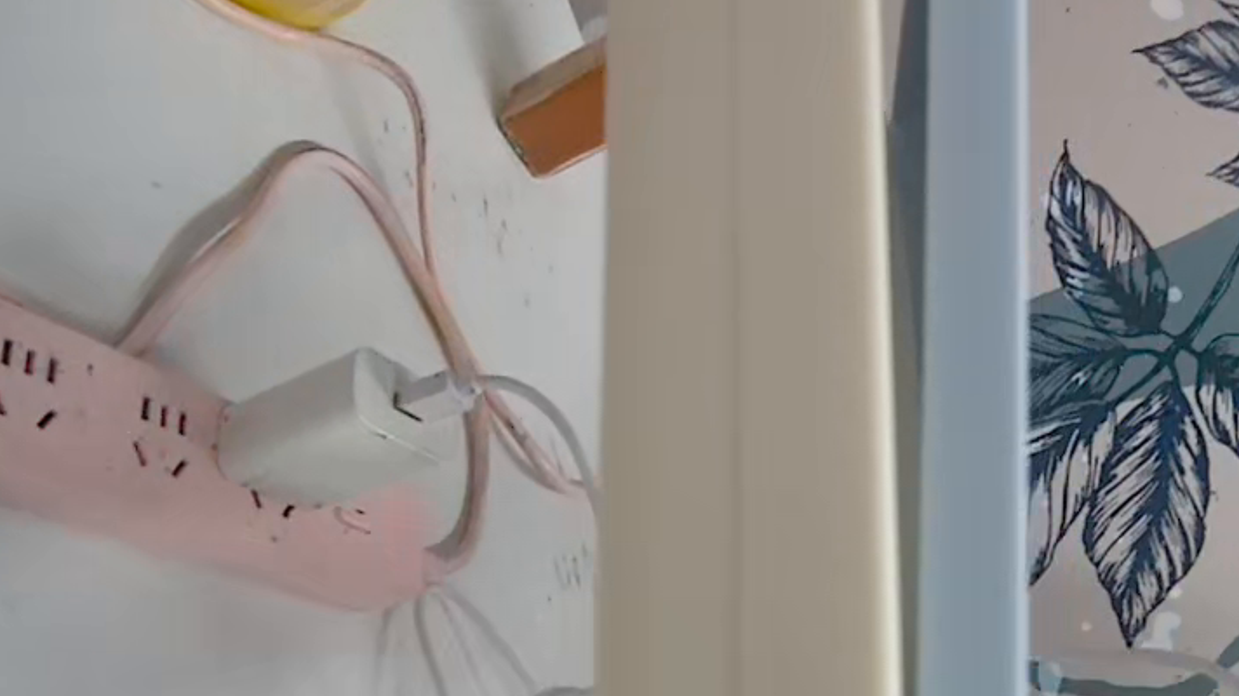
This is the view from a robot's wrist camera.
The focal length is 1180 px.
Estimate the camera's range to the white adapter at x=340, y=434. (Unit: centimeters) 36.1 centimeters.
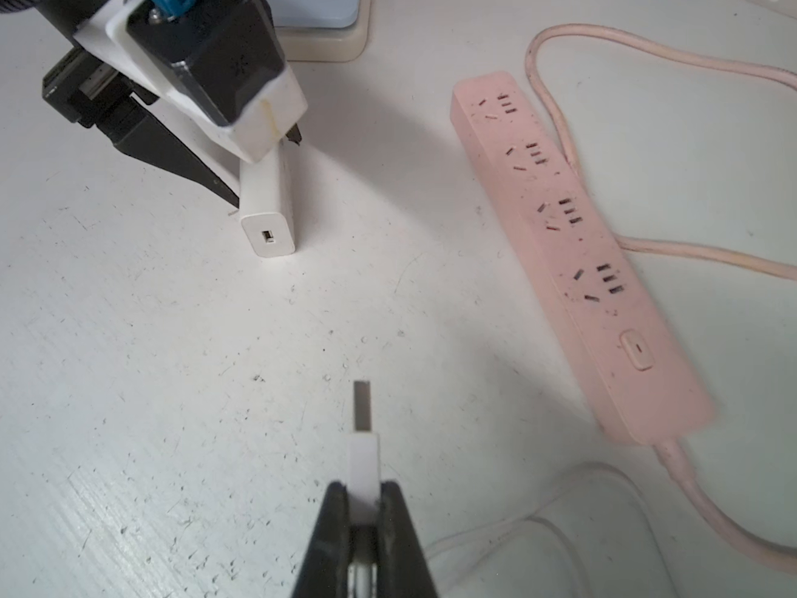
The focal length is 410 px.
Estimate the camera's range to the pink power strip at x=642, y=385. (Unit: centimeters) 19.6 centimeters.
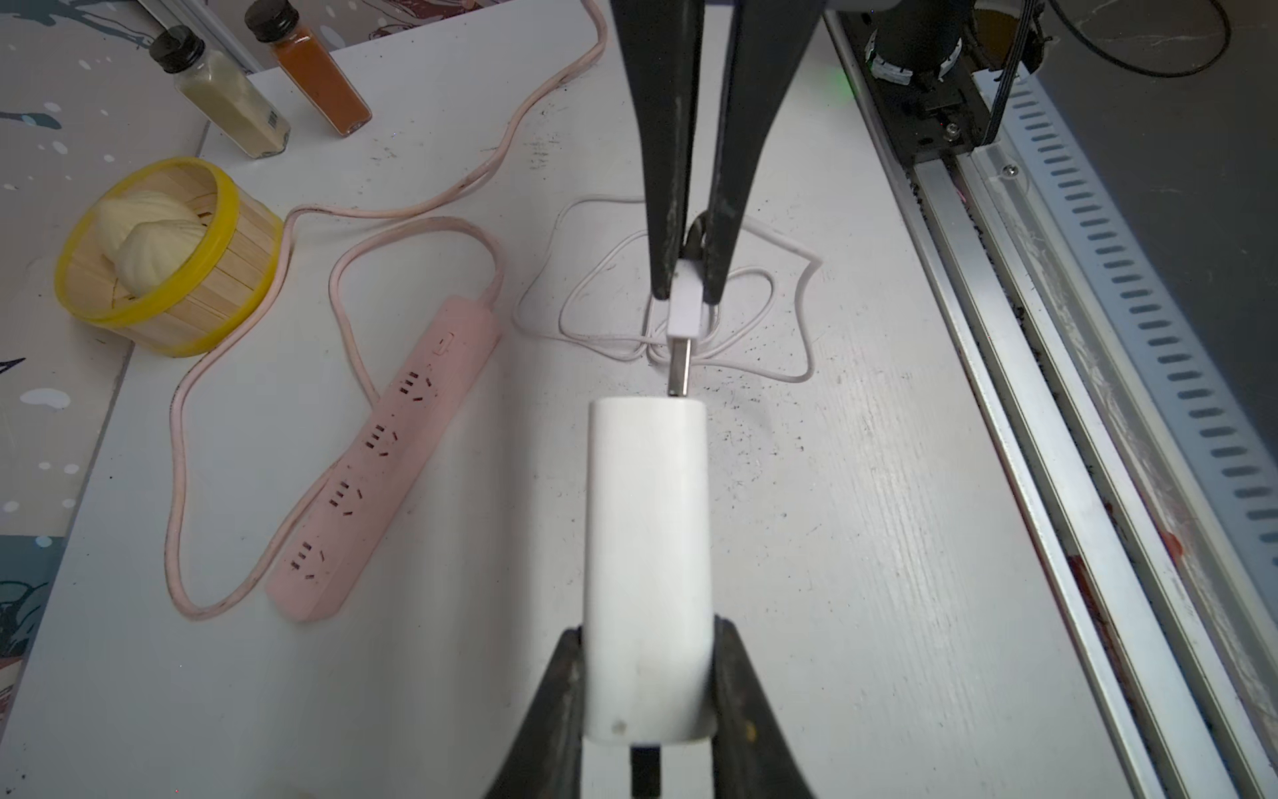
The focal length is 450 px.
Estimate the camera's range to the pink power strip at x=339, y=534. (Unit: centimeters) 30.2 centimeters.
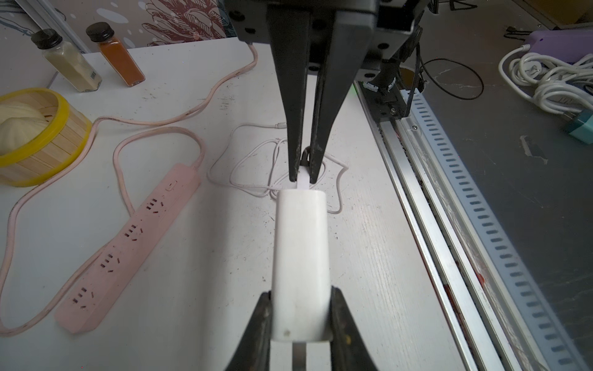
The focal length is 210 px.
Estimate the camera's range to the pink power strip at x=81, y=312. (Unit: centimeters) 25.3 centimeters.
